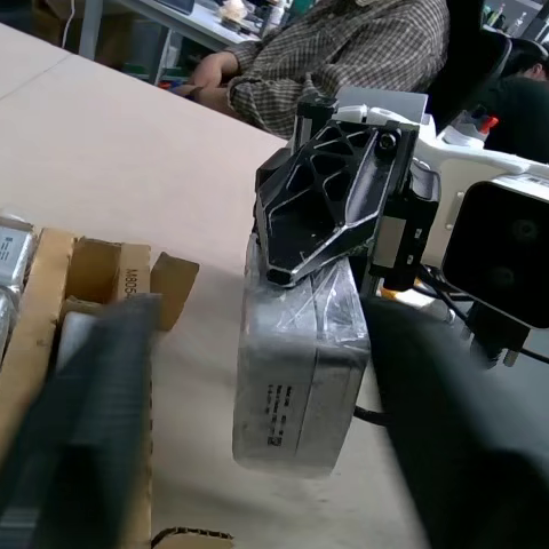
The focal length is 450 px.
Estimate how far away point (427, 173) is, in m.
0.155
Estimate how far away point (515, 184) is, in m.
0.141
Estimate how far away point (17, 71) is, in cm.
48.0
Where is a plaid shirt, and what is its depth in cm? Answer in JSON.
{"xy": [387, 45], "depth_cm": 82.2}
